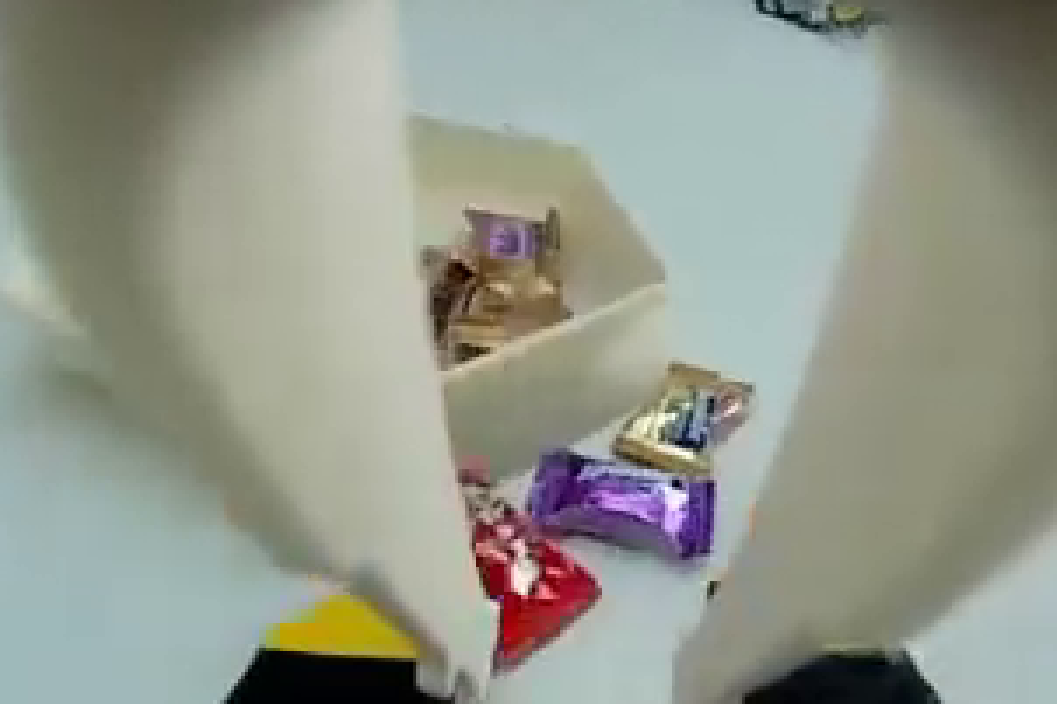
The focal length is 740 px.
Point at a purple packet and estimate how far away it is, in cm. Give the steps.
Pixel: (635, 506)
Opposite edges: (533, 485), (711, 524)
Apparent size = √((711 - 533)² + (524 - 485)²) = 182 px
Real size ≈ 4.3 cm
Distance from the camera = focal length × real size / apparent size = 740 × 4.3 / 182 = 17.5 cm
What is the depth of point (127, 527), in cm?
14.5
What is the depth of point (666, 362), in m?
0.218
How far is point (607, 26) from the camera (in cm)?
76.3
